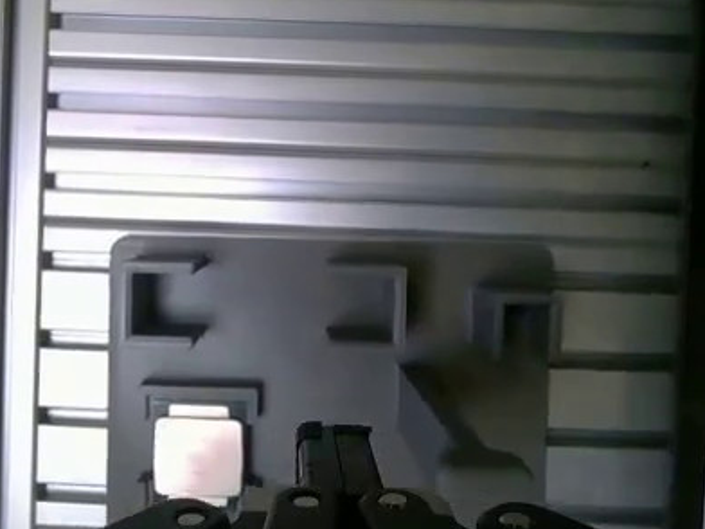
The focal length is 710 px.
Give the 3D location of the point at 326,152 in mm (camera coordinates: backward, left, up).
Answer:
(-353, 13, 56)

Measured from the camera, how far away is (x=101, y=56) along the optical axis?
34.1 centimetres

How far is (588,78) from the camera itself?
361mm

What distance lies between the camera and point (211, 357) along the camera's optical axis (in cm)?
34.8

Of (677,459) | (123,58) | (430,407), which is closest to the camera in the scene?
(430,407)

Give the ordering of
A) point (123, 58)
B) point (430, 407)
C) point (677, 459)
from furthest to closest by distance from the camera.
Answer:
point (677, 459) → point (123, 58) → point (430, 407)

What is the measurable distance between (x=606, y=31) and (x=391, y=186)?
0.430ft

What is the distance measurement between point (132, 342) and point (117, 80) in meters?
0.13

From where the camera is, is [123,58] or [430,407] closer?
[430,407]

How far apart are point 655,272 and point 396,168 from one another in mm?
140

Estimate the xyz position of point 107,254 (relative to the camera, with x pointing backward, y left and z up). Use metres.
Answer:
(-0.348, 0.124, 0.005)

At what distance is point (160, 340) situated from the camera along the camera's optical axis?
30.9 cm

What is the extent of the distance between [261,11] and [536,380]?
228 millimetres

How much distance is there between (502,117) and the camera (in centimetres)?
35.9

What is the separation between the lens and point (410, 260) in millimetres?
356

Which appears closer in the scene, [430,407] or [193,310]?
[430,407]

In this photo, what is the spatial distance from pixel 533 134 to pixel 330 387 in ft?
0.53

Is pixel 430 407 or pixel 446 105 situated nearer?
pixel 430 407

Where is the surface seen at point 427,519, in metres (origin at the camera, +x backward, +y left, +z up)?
(-0.114, -0.011, -0.040)

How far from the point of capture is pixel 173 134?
13.62 inches

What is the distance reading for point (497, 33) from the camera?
356 millimetres

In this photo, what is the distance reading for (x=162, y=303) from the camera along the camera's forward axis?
0.34m

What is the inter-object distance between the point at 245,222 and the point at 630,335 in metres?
0.20
